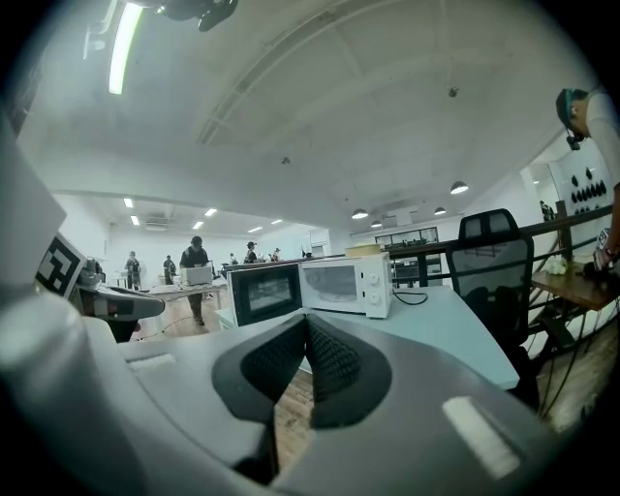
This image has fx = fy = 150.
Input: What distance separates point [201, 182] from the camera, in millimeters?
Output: 2262 mm
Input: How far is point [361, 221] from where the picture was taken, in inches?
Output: 250.2 in
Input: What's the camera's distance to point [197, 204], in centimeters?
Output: 223.1 cm
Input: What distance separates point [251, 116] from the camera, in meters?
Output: 2.047 m
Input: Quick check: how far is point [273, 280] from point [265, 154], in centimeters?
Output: 331.5 cm
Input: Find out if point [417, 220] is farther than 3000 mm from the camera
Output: Yes
